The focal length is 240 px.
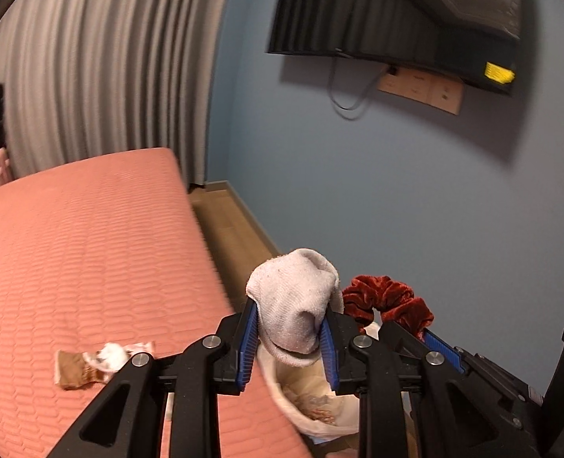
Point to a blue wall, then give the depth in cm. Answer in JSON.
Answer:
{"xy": [401, 212], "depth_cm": 60.1}

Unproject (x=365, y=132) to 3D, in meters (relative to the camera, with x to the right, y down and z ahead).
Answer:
(0.246, -0.290, 0.651)

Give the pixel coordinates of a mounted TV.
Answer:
(394, 20)

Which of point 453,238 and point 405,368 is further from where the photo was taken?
point 453,238

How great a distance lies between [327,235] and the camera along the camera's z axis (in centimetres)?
89.8

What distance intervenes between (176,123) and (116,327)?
144.7cm

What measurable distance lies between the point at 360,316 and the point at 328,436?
0.939 feet

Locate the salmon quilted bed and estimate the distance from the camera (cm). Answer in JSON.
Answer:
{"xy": [79, 252], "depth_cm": 43.8}

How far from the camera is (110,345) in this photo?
27.8 centimetres

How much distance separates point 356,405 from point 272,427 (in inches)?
9.35

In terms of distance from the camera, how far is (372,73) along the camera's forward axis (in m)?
0.563

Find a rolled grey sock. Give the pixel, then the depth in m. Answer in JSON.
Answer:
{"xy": [293, 303], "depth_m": 0.088}

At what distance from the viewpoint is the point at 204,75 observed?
4.283 feet

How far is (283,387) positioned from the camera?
0.445 meters

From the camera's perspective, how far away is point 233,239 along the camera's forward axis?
4.452ft

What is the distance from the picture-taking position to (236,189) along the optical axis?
1.657 metres

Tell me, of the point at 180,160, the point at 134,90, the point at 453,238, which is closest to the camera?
the point at 453,238

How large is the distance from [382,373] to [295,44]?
932mm

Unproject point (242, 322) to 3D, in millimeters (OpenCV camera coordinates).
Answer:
(-15, 35, 85)

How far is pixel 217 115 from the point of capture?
1496 mm

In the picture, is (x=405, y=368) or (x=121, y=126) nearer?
(x=405, y=368)
